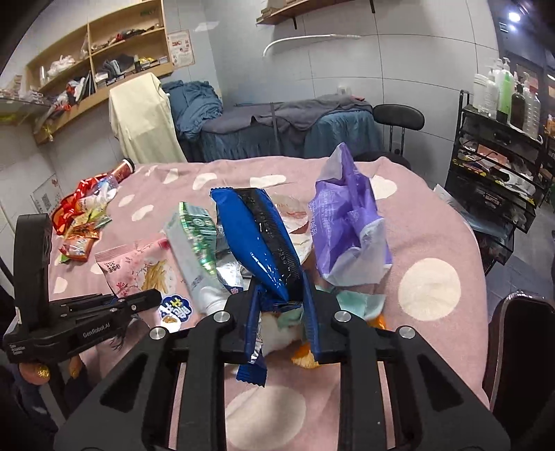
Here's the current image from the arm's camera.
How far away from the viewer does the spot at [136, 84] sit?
~106.5 centimetres

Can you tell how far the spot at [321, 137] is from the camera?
~86.3 centimetres

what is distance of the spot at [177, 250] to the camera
~21.9 centimetres

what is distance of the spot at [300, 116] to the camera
~84.0 centimetres

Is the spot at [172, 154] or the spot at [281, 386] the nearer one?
the spot at [281, 386]

